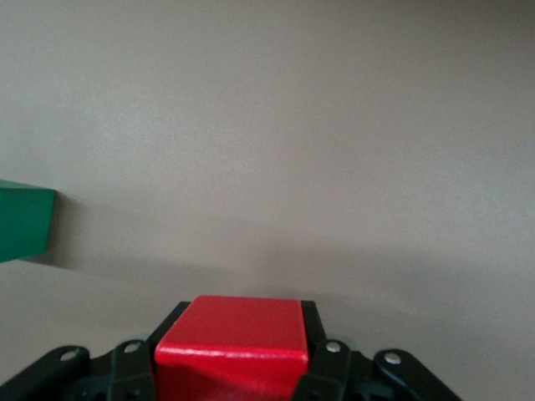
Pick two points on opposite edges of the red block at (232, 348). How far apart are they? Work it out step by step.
Real size ≈ 5.1 cm
Edges: (156, 348), (306, 348)
Size in the image = 306 - 156 = 150 px
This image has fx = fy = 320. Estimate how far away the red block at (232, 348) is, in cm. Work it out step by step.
Depth = focal length · real size / size in the image = 320 · 5.1 / 150 = 10.9 cm
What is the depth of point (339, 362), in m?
0.11
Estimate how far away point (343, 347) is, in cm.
11.5
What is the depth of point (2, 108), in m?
0.24
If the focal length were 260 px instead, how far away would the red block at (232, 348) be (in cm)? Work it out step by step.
Depth = focal length · real size / size in the image = 260 · 5.1 / 150 = 8.8 cm
